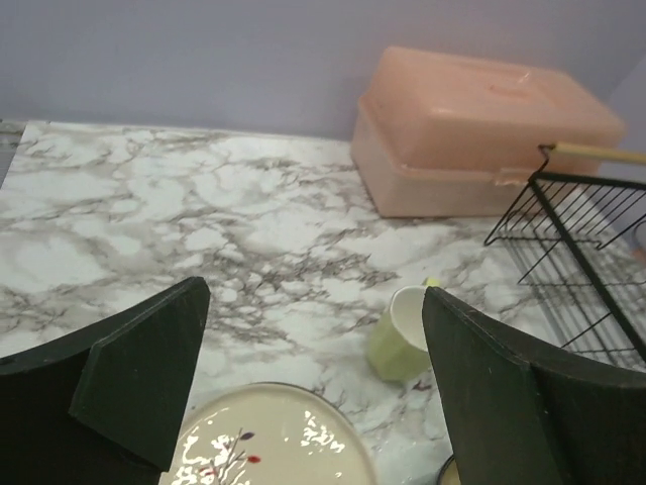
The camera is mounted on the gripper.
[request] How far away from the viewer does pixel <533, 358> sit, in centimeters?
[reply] 8 cm
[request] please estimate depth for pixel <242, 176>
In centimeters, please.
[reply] 66 cm
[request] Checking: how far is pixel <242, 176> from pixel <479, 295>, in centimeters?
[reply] 43 cm
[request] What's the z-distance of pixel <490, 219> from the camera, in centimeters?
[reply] 75 cm
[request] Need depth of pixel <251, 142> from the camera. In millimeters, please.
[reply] 724 mm
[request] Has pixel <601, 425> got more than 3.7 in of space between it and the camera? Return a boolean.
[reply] false
